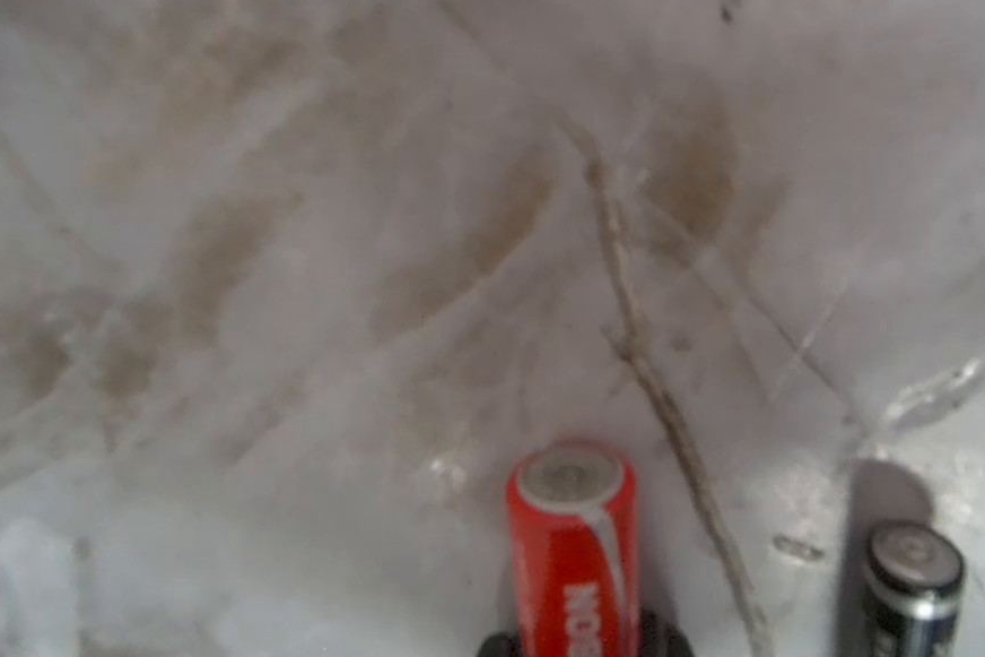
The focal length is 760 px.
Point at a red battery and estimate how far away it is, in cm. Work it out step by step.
Location: (572, 489)
Edges: (524, 654), (637, 650)
Size in the image = sqrt((637 - 524)^2 + (654 - 650)^2) = 113 px
Physical size: about 1.3 cm
Distance from the camera = focal length * physical size / size in the image = 760 * 1.3 / 113 = 8.7 cm
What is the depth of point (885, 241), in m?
0.074
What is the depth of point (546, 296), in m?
0.080
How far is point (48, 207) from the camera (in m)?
0.082
